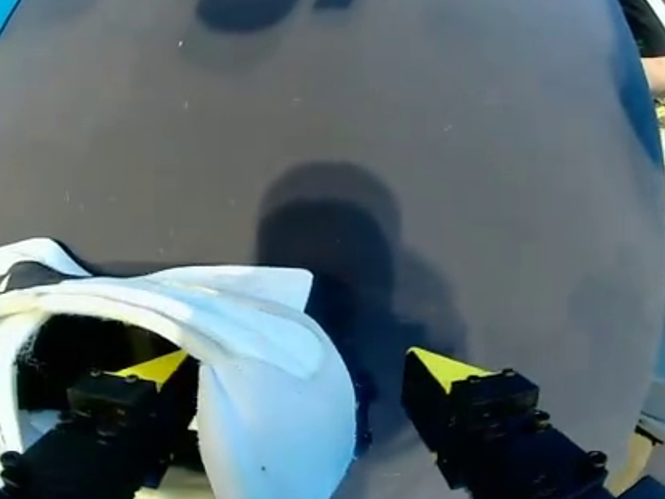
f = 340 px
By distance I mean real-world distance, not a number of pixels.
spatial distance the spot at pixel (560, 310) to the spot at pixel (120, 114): 289mm
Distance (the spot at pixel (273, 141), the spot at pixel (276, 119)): 13mm
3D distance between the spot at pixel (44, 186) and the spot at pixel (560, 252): 324mm
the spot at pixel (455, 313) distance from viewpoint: 167mm
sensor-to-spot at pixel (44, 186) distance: 155mm
